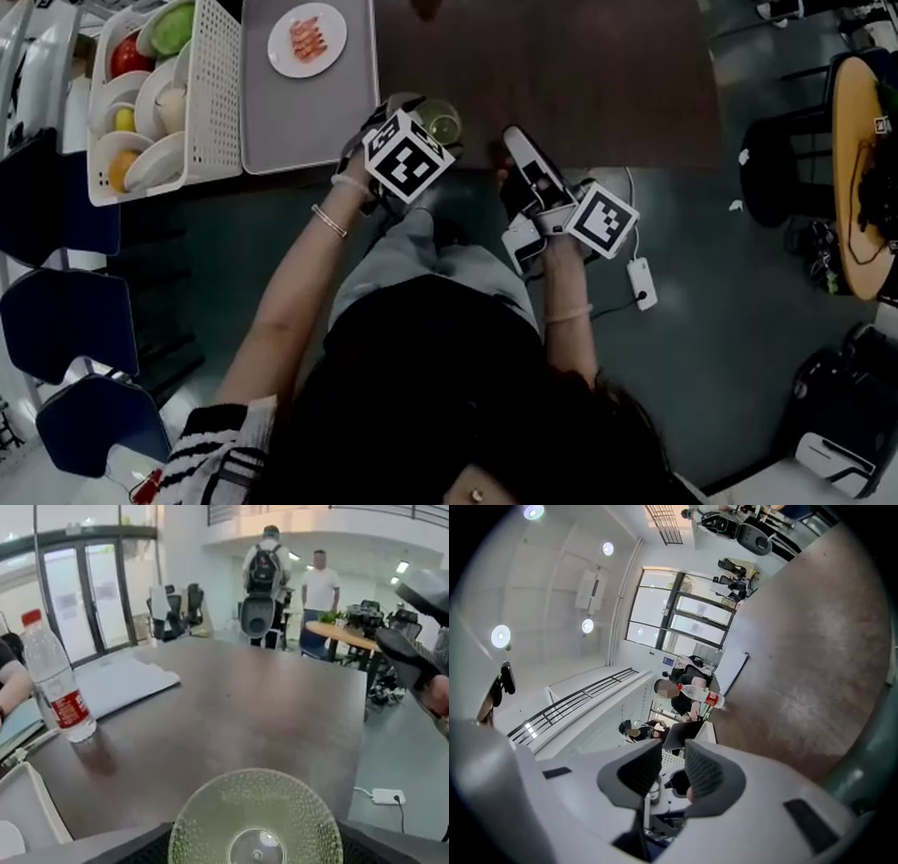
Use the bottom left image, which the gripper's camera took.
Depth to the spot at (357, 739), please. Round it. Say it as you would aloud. twenty-five centimetres
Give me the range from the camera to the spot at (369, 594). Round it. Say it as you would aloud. four hundred ten centimetres
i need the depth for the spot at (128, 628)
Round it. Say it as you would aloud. four hundred thirteen centimetres
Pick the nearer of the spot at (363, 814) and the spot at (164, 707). the spot at (164, 707)
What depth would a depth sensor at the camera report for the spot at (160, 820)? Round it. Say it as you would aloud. sixteen centimetres
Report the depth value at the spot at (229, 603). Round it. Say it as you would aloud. five hundred sixty-nine centimetres
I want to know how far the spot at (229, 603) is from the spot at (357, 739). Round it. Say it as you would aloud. six hundred one centimetres
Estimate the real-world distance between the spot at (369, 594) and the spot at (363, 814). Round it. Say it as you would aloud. five hundred fifty-six centimetres
